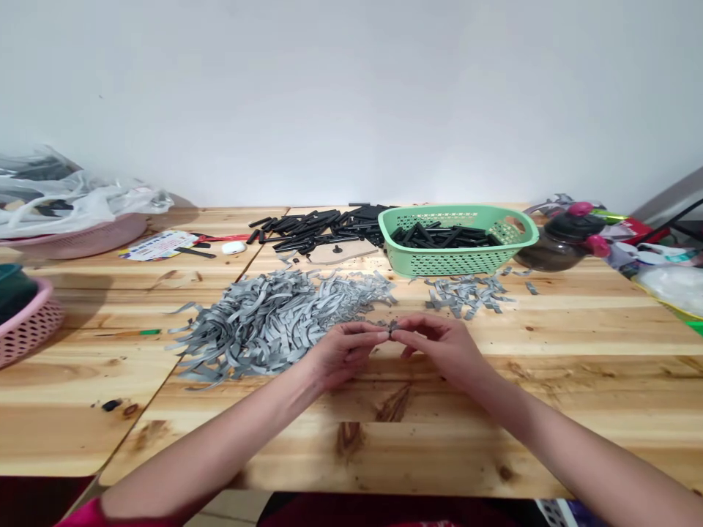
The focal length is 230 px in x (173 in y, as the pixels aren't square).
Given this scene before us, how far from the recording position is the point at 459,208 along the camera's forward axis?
50.0 cm

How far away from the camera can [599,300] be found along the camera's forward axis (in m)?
0.385

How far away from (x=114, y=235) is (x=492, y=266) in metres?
0.879

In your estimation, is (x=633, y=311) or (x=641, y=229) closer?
(x=633, y=311)

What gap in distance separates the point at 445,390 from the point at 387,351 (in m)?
0.096

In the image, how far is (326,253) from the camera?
21.23 inches

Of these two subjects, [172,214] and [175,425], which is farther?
[172,214]

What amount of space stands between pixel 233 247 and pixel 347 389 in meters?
0.489

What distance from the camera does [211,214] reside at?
78.6cm

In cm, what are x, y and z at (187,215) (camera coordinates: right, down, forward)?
(-53.7, -20.8, 79.3)

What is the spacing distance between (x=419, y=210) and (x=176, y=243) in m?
0.639

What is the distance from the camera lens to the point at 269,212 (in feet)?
2.458

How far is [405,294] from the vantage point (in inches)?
26.29

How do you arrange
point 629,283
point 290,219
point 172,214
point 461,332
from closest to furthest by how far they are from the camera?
point 461,332
point 629,283
point 290,219
point 172,214

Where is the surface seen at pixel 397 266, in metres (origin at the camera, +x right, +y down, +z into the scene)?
(0.095, 0.009, 0.452)

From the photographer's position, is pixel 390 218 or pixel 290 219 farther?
pixel 290 219

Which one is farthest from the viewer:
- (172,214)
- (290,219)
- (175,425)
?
(172,214)

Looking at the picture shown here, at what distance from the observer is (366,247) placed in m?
0.547

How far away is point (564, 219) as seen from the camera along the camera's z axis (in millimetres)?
376

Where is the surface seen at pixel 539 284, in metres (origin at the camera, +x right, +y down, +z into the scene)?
(0.370, 0.055, 0.421)

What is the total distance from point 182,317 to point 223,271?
0.144 meters

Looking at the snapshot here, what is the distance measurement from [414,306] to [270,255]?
36.6 cm

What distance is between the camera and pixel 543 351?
0.318 m
